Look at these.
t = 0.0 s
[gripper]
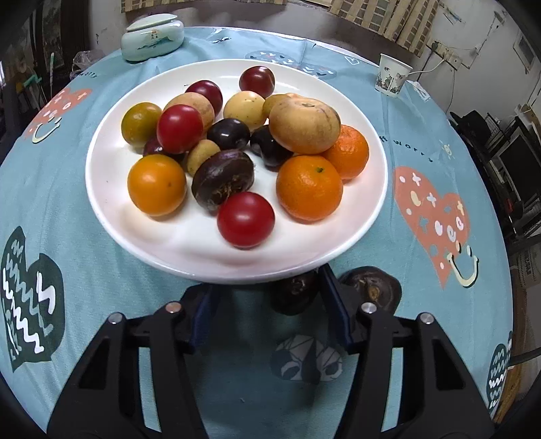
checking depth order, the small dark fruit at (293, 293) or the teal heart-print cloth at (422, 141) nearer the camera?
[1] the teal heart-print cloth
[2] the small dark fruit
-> [2] the small dark fruit
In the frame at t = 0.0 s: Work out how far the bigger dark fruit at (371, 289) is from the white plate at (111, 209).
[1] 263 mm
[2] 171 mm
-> [2] 171 mm
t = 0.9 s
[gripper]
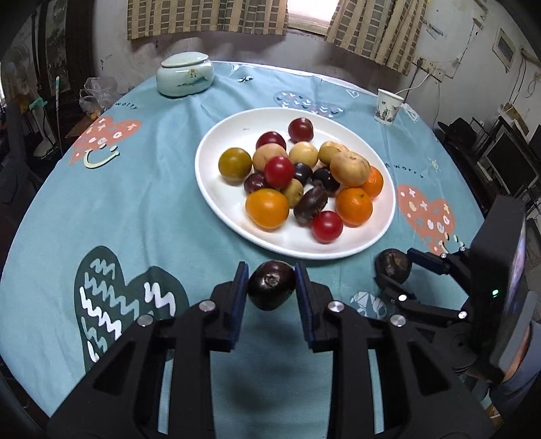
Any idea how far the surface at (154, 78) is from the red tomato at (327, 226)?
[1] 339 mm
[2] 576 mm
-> [2] 576 mm
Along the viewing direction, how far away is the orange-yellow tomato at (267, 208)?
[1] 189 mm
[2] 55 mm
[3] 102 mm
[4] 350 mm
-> [1] 189 mm
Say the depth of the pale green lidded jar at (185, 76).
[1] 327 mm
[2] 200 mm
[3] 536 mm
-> [1] 327 mm
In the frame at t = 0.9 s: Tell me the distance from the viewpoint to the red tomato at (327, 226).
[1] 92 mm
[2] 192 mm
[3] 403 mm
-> [2] 192 mm
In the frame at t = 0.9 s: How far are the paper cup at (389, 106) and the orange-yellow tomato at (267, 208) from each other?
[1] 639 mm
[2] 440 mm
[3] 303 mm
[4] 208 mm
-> [2] 440 mm
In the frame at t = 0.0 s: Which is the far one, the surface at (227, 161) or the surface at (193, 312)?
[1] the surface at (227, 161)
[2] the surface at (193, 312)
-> [1] the surface at (227, 161)
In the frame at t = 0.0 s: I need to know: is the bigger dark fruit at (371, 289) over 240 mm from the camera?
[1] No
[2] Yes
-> [1] No
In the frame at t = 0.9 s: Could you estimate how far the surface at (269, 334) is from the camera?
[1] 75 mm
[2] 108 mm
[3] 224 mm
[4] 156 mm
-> [4] 156 mm
